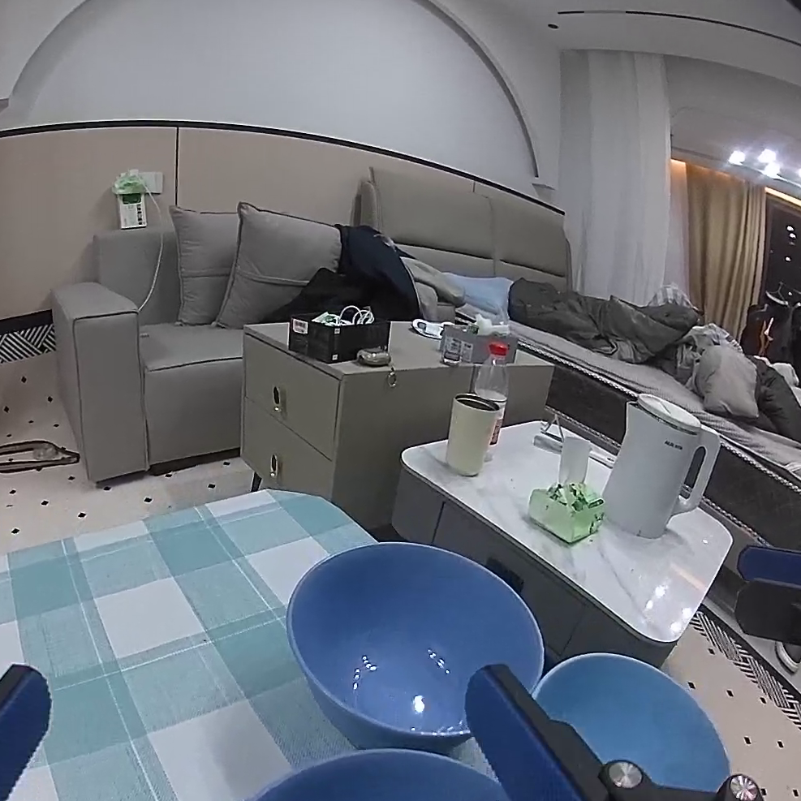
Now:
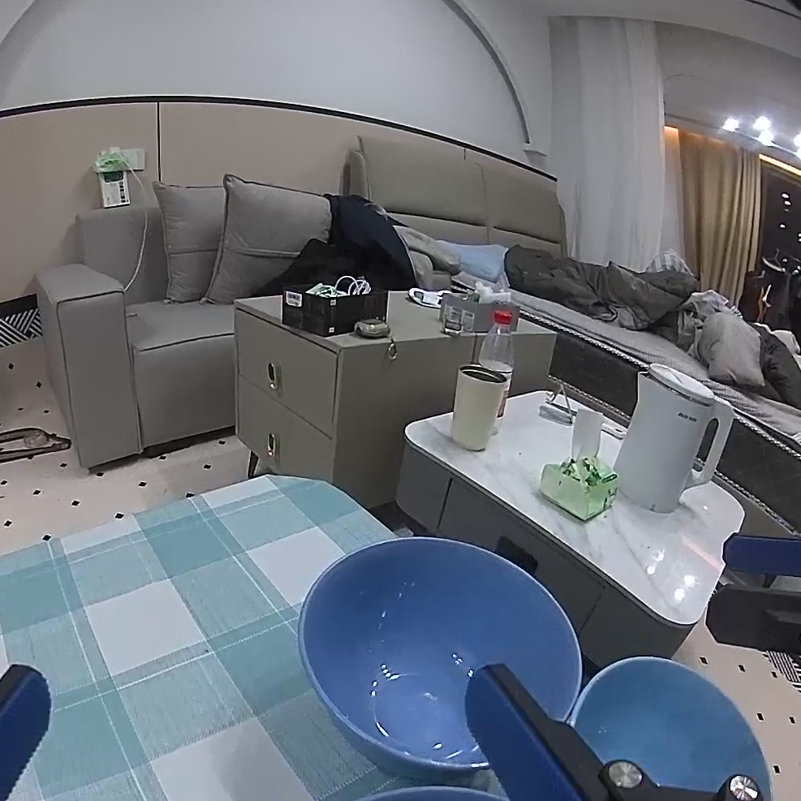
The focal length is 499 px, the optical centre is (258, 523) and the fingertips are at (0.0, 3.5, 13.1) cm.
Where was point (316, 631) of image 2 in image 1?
[303, 622]
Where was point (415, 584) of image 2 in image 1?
[397, 585]
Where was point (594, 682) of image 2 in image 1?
[555, 673]
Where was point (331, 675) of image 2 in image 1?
[319, 661]
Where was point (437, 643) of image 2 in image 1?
[418, 640]
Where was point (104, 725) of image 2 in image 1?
[107, 702]
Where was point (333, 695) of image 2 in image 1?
[320, 677]
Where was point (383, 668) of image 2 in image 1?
[365, 658]
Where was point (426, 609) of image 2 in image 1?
[408, 608]
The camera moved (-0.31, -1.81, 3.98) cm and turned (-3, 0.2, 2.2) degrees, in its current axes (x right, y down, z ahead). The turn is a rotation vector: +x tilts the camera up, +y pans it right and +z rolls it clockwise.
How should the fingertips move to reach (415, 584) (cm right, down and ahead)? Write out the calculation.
In image 1: (397, 585)
Lens distortion: small
Without the rotation = (397, 585) rotated by (3, -0.2, -2.2) degrees = (396, 553)
Disparity in y = 553 - 584 = -31 px
Pixels from centre = 553 - 523 = 30 px
Depth = (focal length * move down - pixels from centre * move ahead) / disparity = (499 * (-1.81) - 30 * 3.98) / (-31) = (-903.19 - 119.4) / (-31) = -1022.59 / (-31) = 33.0 cm
Right of the camera: about 10.8 cm
Down from the camera: about 4.2 cm
From the fingertips = (right, down, depth) - fingertips = (10.8, 4.2, 33.0) - (0.0, 3.5, 13.1) = (10.8, 0.7, 19.9) cm
Between the fingers? no
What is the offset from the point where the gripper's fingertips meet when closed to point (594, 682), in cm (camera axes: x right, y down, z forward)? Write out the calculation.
In image 1: (555, 673)
Lens distortion: too large to triangulate
Depth: about 21.8 cm
Right of the camera: about 18.5 cm
Down from the camera: about 8.8 cm
From the fingertips = (right, down, depth) - fingertips = (18.5, 8.8, 21.8) - (0.0, 3.5, 13.1) = (18.5, 5.3, 8.7) cm
Between the fingers? no
